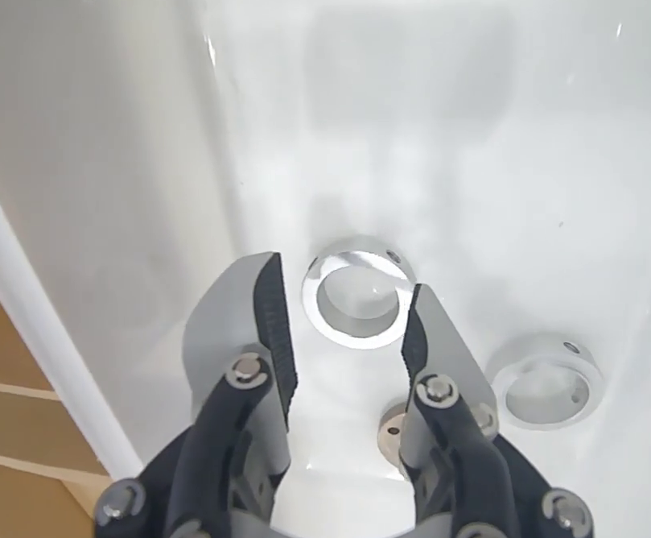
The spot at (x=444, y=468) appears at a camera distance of 7.2 centimetres.
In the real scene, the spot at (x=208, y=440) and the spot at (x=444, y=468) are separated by 4.7 centimetres, point to point.
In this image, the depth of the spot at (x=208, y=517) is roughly 6.1 centimetres.
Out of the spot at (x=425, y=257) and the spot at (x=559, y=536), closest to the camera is the spot at (x=559, y=536).
